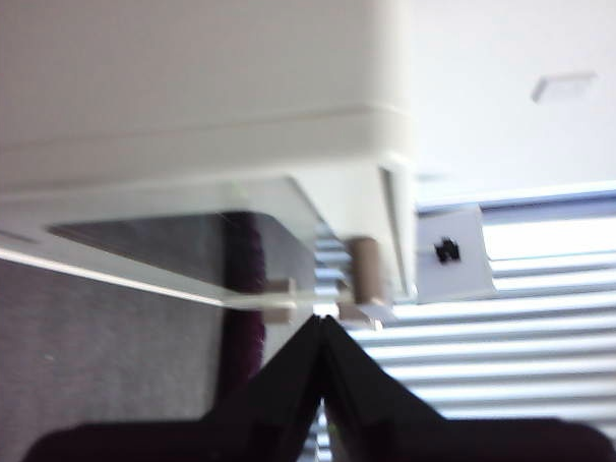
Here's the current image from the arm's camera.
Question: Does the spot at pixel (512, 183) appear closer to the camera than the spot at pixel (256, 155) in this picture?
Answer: no

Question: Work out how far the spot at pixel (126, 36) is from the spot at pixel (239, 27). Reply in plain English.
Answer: The vector from the spot at pixel (126, 36) to the spot at pixel (239, 27) has a length of 1.3 in.

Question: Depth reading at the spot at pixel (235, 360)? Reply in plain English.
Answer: The range from the camera to the spot at pixel (235, 360) is 19.0 in.

